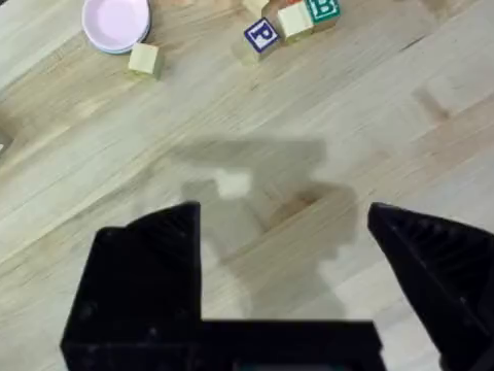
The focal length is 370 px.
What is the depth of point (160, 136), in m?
0.445
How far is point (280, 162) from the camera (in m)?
0.427
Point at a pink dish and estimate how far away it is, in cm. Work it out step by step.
Position in the image: (115, 19)
Endpoints: (83, 26), (148, 26)
Size in the image = 148 - 83 = 65 px
Actual size: about 7.9 cm
Depth = focal length * actual size / size in the image = 370 * 7.9 / 65 = 45.0 cm
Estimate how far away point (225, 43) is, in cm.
43.8
